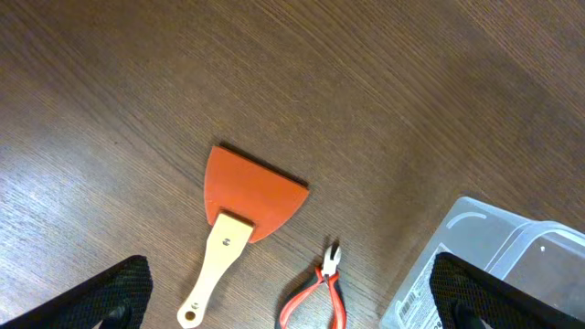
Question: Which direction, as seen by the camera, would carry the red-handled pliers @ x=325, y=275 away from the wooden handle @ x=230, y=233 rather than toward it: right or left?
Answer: right

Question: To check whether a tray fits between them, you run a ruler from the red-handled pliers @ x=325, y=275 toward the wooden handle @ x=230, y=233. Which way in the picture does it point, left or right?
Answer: left

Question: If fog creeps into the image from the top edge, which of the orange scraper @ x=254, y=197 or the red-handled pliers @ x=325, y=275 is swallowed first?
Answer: the orange scraper

